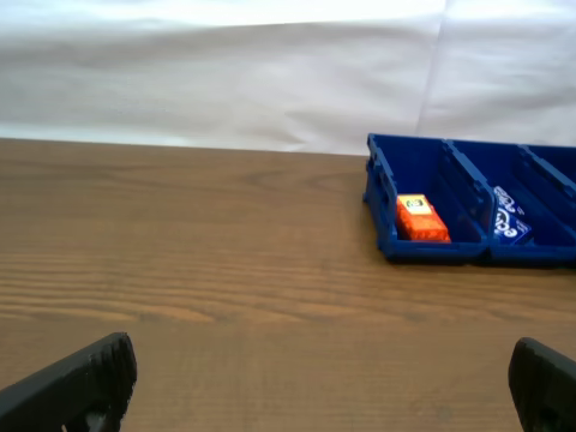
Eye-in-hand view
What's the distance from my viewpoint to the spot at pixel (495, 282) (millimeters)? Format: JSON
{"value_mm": 370}
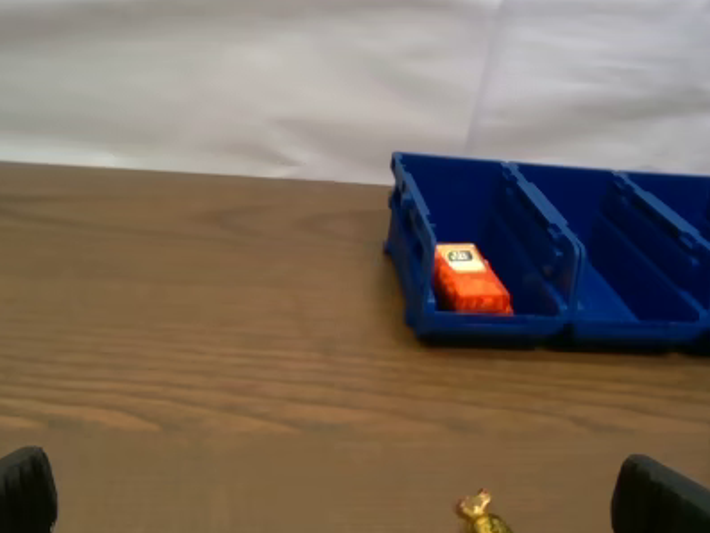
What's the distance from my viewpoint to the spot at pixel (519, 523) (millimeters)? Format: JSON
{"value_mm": 288}
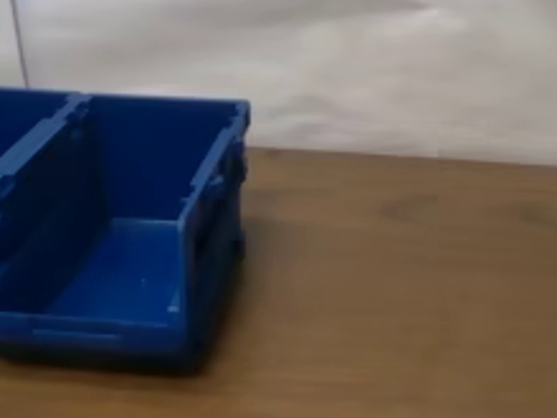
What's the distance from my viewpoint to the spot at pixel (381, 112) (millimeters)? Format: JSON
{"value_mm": 599}
